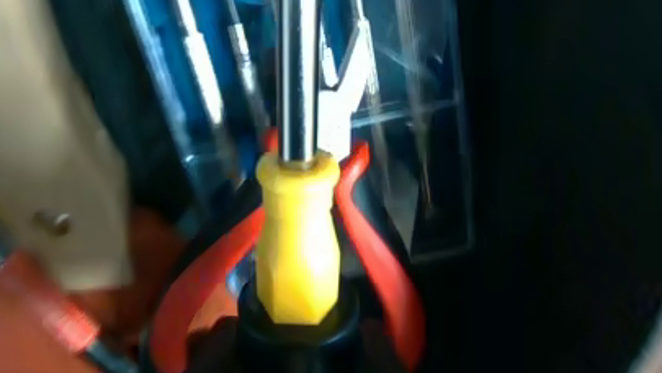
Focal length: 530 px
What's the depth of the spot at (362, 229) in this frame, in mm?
The spot at (362, 229) sits about 123 millimeters away.
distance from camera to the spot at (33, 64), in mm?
Around 114 millimeters.
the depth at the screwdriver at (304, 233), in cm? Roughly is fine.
I'd say 8 centimeters.
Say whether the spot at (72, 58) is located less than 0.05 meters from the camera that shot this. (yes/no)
no
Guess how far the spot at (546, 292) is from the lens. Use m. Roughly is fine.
0.12 meters from the camera.
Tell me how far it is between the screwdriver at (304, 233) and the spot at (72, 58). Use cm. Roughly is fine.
~8 centimeters
